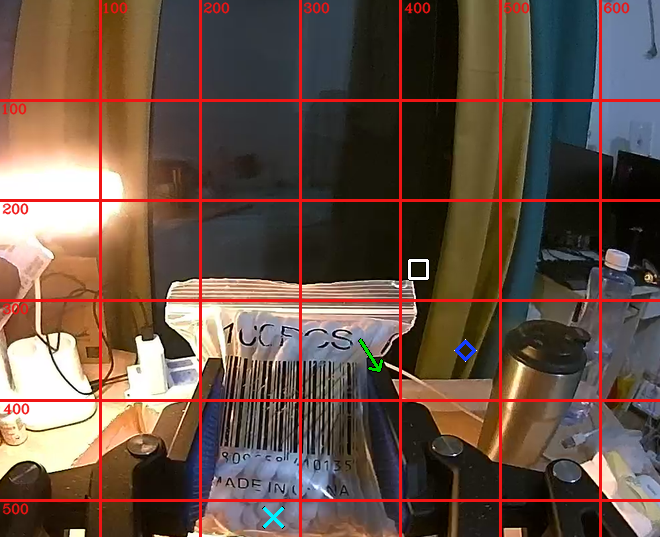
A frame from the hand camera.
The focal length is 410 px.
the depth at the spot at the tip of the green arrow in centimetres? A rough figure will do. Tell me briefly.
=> Close to 11 cm.
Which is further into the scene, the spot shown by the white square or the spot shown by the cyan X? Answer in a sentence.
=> The spot shown by the white square is further.
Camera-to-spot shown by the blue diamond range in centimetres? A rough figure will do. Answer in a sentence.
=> That's 102 cm.
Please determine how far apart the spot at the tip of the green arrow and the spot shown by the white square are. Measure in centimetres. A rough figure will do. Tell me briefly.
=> Roughly 95 cm in a straight line.
